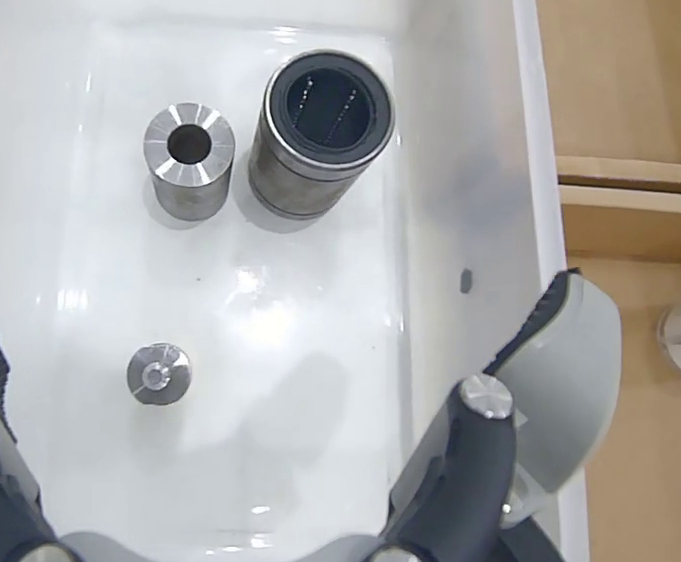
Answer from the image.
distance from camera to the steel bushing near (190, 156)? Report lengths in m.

0.192 metres

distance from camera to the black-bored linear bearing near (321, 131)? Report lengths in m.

0.203 metres

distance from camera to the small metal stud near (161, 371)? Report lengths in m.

0.196 metres

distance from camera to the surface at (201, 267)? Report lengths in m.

0.232 metres

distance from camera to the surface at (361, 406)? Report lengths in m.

0.244 metres

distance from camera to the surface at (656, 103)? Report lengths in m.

0.313 metres

